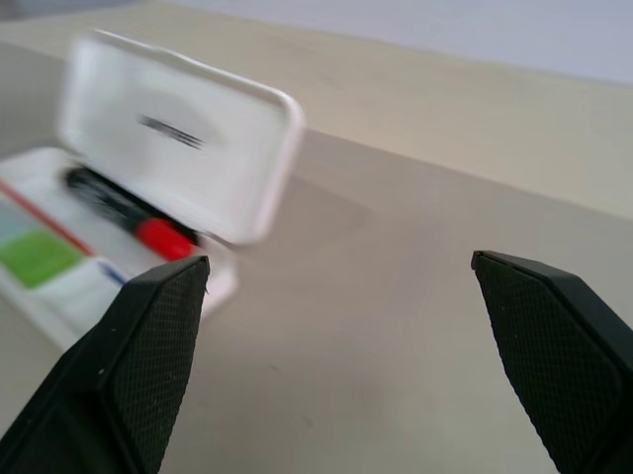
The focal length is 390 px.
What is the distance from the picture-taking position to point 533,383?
75 mm

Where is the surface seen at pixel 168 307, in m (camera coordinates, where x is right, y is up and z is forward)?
(-0.028, -0.014, 0.076)

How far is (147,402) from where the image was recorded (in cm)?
6.6

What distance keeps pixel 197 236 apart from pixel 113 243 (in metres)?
0.053

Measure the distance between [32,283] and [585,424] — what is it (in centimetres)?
24.5

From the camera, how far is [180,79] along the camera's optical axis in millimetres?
244

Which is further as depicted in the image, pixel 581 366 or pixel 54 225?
pixel 54 225

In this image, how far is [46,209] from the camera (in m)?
0.268

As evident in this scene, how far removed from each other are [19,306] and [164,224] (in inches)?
3.38

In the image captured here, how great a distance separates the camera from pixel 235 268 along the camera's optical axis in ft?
0.787

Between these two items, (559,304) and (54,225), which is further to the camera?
(54,225)

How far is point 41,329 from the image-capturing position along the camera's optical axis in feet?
0.645

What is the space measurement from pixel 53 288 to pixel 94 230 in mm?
55

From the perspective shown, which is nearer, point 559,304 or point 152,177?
point 559,304

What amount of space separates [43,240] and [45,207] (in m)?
0.050

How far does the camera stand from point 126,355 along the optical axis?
6.0 cm

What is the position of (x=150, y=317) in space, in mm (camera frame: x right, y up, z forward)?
(-28, -15, 68)

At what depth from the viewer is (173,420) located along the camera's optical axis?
0.251ft

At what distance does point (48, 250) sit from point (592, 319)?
10.17 inches

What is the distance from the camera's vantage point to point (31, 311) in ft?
0.662

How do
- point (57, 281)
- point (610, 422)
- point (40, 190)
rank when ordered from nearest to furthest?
point (610, 422) < point (57, 281) < point (40, 190)

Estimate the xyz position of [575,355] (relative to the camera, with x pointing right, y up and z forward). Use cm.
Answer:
(4.5, -2.0, 6.5)

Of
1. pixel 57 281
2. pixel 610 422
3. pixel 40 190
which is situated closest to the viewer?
pixel 610 422
